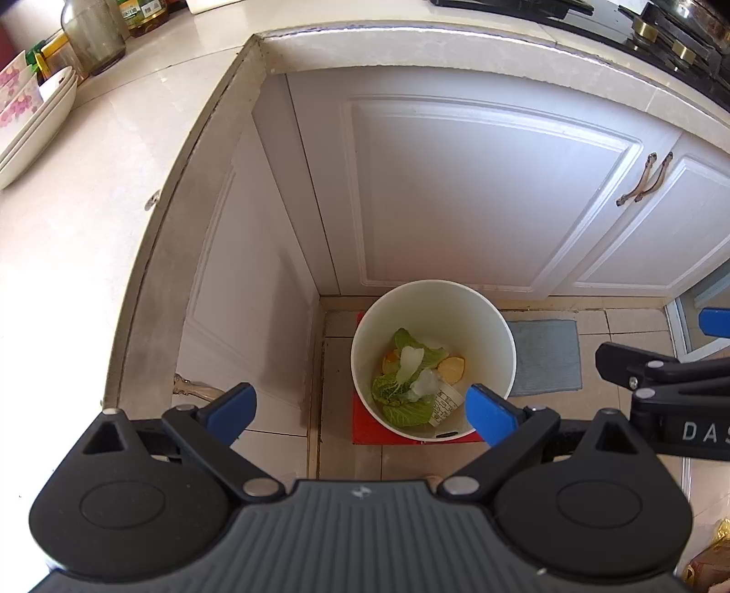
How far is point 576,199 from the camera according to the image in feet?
1.622

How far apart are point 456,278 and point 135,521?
0.821 meters

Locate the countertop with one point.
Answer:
(68, 205)

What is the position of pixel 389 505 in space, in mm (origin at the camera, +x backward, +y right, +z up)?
(-55, 5, -36)

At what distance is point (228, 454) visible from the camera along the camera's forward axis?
71 mm

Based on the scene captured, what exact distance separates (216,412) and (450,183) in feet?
1.647

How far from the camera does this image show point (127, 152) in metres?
0.176

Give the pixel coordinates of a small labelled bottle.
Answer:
[146, 13]

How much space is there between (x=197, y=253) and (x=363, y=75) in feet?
0.960

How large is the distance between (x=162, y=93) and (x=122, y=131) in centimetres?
4.8

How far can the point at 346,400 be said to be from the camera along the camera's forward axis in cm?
90.2

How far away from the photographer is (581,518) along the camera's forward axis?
0.043 metres

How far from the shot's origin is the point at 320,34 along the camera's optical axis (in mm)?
242

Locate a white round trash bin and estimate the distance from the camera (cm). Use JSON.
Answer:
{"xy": [479, 310], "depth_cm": 52.7}

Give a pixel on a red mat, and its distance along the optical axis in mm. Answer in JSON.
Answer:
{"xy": [365, 429], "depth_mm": 826}

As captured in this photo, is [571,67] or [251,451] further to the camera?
[251,451]

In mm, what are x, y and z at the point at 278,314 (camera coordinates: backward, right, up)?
(-575, -142, -13)

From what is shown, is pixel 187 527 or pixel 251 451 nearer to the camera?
pixel 187 527

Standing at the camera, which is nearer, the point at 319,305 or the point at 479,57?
the point at 479,57

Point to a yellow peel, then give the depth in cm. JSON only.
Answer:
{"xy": [451, 367], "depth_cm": 69.7}

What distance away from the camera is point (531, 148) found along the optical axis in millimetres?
408

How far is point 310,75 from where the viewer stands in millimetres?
332
